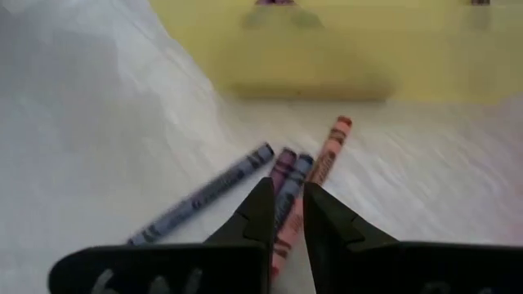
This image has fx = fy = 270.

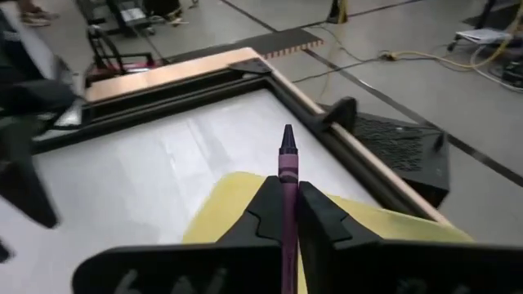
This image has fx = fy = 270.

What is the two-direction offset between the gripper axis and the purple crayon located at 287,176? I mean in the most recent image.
0.1 centimetres left / 0.8 centimetres up.
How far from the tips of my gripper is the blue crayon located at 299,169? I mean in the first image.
5.0 centimetres.
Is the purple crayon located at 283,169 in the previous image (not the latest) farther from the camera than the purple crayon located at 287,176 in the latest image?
Yes.
